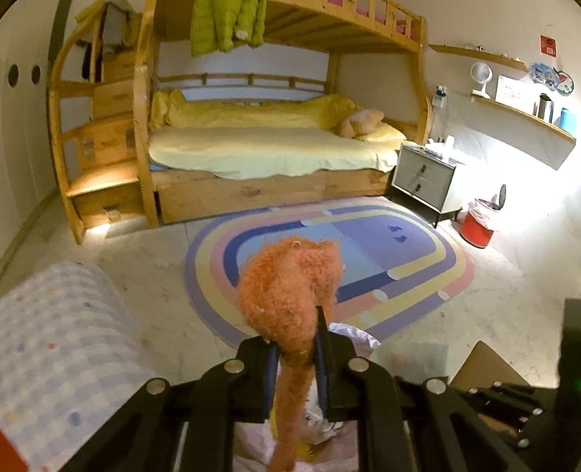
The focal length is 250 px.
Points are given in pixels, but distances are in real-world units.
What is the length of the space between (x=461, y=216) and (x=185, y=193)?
1.747m

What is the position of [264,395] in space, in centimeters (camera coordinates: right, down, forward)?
(-0.8, 4.8, 6.5)

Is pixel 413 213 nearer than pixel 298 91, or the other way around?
pixel 413 213

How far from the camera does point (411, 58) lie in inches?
60.56

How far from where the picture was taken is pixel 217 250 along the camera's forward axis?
3.396 feet

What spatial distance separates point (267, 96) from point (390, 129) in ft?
4.339

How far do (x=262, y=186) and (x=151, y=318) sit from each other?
33.50 inches

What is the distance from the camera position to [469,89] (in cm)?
123.2

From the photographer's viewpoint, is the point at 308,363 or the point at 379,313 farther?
the point at 379,313

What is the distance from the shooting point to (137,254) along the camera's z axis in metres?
0.965

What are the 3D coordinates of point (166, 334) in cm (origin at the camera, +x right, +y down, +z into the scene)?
(-37.9, 28.9, 66.0)

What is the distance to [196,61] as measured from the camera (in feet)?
6.152

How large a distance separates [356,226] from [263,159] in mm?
591

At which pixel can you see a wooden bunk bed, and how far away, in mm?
[263, 144], 1259 mm

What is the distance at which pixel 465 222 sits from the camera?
4.488ft

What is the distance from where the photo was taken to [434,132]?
163.3 cm

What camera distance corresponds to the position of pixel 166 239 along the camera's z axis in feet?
3.526

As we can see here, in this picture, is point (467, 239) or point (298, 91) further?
point (298, 91)
